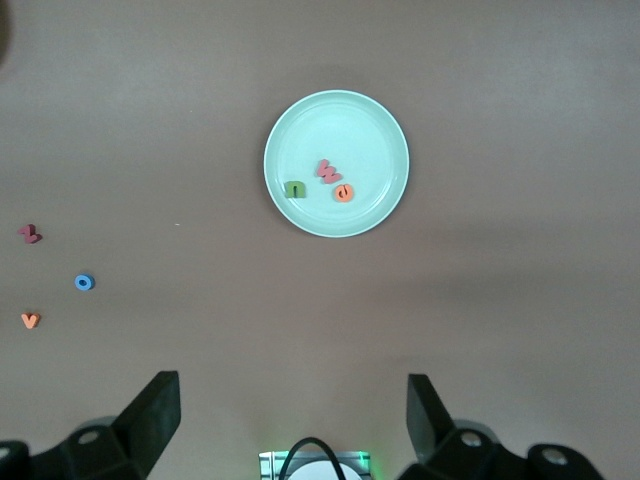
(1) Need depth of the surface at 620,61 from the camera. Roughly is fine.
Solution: 52 centimetres
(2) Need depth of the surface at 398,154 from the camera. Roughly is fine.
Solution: 53 centimetres
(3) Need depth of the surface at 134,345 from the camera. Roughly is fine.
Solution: 63 centimetres
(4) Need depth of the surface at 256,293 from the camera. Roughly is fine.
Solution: 60 centimetres
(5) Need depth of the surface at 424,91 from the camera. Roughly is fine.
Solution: 53 centimetres
